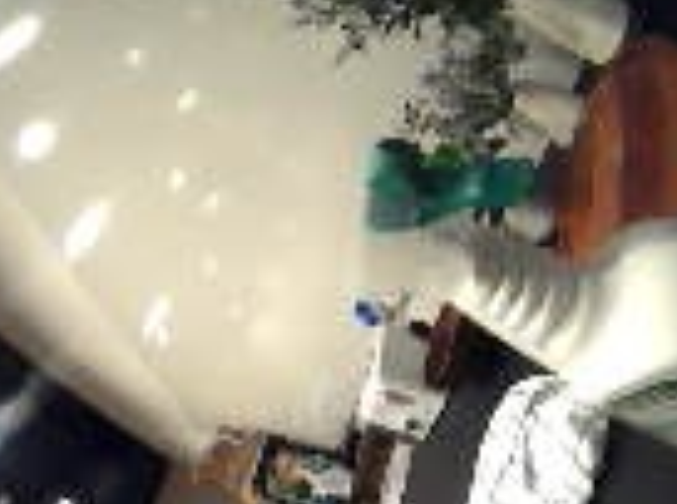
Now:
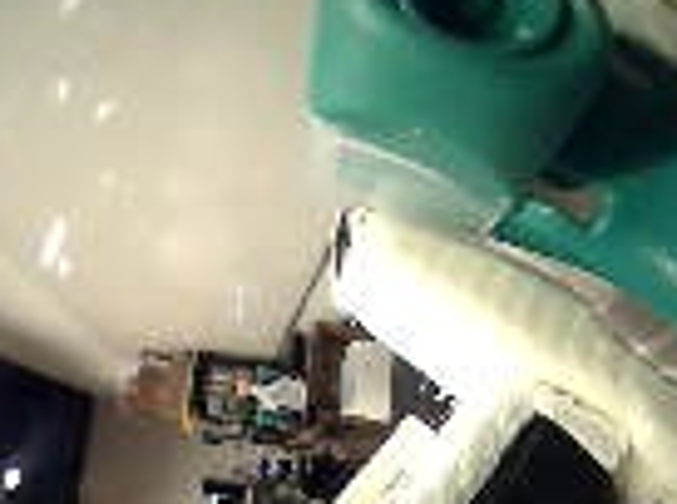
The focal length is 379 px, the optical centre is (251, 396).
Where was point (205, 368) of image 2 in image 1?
[271, 450]
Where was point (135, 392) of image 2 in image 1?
[208, 464]
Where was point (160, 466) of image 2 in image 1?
out of view
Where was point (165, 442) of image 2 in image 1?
out of view
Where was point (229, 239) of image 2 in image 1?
[299, 346]
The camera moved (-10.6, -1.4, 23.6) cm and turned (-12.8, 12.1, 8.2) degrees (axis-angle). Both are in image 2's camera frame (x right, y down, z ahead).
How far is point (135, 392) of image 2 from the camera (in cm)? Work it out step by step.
Match in image 1: (208, 464)
Lens distortion: small
Corrected for the turn = (208, 464) rotated by (12.8, -12.1, -8.2) degrees = (130, 391)
Disparity in x = 130 - 135 = -5 px, too small to triangulate
Depth by eye ~ 258.3 cm
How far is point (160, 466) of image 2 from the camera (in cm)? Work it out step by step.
Match in image 1: out of view, so can't triangulate
Depth by eye ~ 581.1 cm
